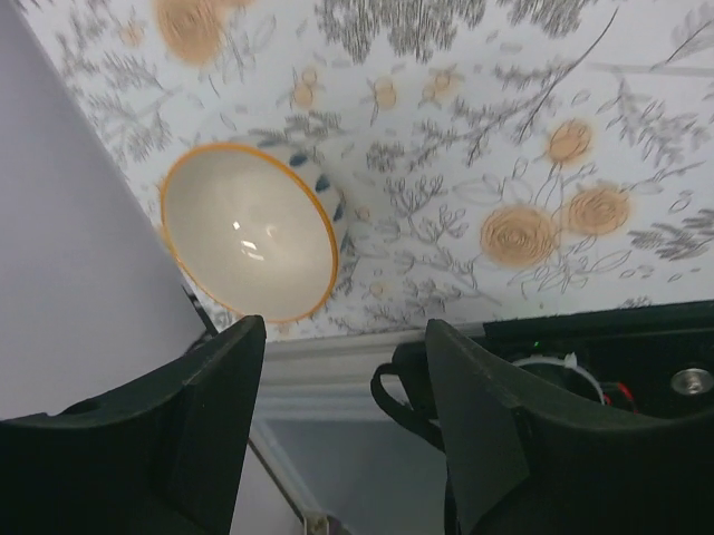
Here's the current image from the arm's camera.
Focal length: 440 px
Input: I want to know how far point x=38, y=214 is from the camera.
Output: 31.6 cm
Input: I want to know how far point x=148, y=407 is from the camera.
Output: 7.2 cm
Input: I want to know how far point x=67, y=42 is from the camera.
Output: 28.0 cm
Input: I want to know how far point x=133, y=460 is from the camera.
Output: 6.0 cm
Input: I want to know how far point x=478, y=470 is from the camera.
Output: 9.0 cm
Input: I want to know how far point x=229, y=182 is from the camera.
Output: 27.4 cm
